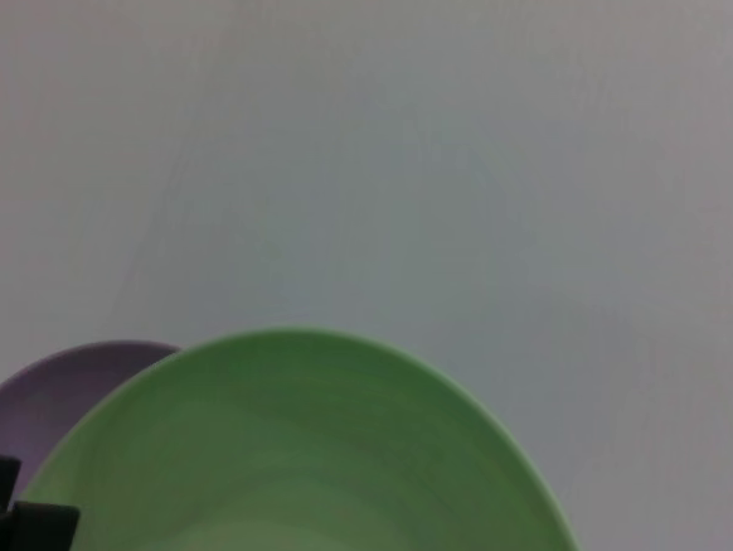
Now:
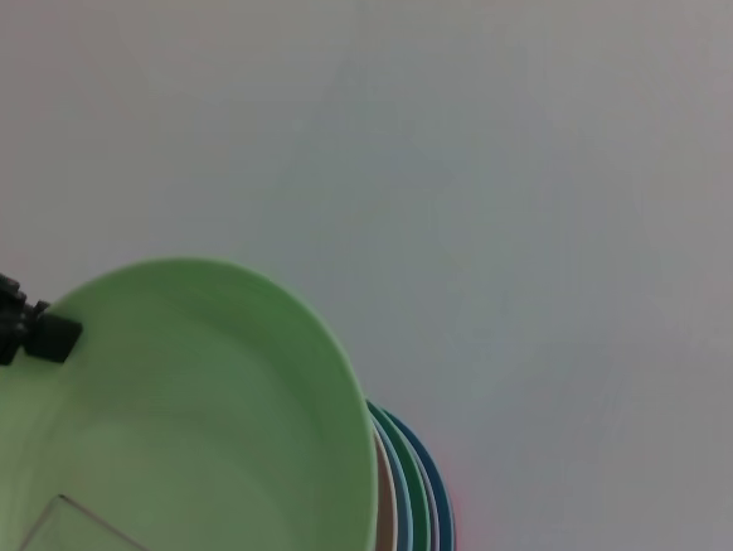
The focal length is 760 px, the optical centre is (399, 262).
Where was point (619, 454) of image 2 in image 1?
[527, 411]
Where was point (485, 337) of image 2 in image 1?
[394, 313]
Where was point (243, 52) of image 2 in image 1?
[119, 40]
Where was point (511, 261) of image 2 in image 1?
[413, 237]
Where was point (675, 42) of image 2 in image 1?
[550, 10]
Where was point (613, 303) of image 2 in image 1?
[512, 269]
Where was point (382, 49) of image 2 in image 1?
[265, 31]
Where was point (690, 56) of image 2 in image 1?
[565, 24]
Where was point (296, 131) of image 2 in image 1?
[184, 121]
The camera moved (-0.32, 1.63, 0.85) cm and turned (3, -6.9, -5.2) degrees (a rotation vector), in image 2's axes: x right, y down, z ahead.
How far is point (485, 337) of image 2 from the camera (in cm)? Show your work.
Match in image 1: (394, 313)
Lens distortion: small
With the camera's turn undone = (394, 313) rotated by (-3, 6.9, 5.2) degrees = (480, 357)
Parallax in y = 357 - 337 = 20 px
Pixels from centre = 357 - 262 = 95 px
Depth = (focal length * move down - pixels from centre * move ahead) / parallax = (760 * 1.63 - 95 * 0.85) / 20 = (1238.8 - 80.75) / 20 = 1158.05 / 20 = 57.9 cm
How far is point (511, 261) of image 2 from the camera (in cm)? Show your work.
Match in image 1: (413, 237)
Lens distortion: small
With the camera's turn undone = (413, 237) rotated by (-3, 6.9, 5.2) degrees = (506, 282)
Parallax in y = 282 - 261 = 21 px
Pixels from centre = 282 - 262 = 20 px
Depth = (focal length * move down - pixels from centre * move ahead) / parallax = (760 * 1.63 - 20 * 0.85) / 21 = (1238.8 - 17) / 21 = 1221.8 / 21 = 58.2 cm
